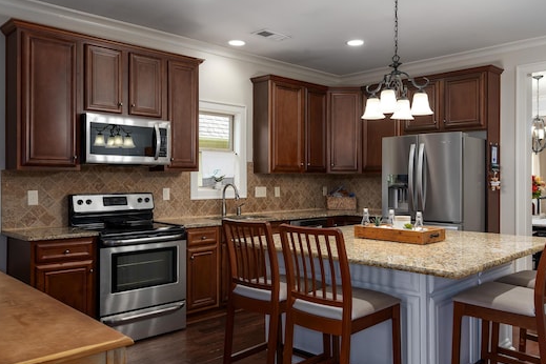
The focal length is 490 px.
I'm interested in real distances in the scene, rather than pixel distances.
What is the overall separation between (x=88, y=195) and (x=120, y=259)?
0.78 m

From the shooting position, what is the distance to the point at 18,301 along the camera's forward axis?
211cm

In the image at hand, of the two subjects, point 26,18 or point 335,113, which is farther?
point 335,113

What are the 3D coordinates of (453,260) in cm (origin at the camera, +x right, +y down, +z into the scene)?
(82, 35, 216)

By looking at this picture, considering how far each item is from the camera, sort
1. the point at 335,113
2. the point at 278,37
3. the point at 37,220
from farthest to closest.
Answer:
the point at 335,113 > the point at 278,37 > the point at 37,220

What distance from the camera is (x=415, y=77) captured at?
5542 millimetres

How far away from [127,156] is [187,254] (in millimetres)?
948

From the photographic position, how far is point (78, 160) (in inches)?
151

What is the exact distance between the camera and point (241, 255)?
2.57 m

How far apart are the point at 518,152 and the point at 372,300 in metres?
3.36

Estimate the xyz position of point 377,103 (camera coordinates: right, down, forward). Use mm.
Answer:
(625, -469, 2915)

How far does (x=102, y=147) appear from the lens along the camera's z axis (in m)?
3.90

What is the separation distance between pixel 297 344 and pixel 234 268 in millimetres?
762

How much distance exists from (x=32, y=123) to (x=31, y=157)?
0.80 ft

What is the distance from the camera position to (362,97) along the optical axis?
591cm

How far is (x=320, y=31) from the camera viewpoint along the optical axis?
4.47 metres

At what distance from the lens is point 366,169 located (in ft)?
19.1

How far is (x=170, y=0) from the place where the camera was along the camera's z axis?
12.3 ft

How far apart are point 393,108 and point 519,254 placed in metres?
1.06

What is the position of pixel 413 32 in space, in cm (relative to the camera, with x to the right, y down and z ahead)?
(129, -137, 445)

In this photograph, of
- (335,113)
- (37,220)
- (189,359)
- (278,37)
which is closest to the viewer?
(189,359)

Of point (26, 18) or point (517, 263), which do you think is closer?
point (26, 18)

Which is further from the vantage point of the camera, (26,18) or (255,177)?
(255,177)
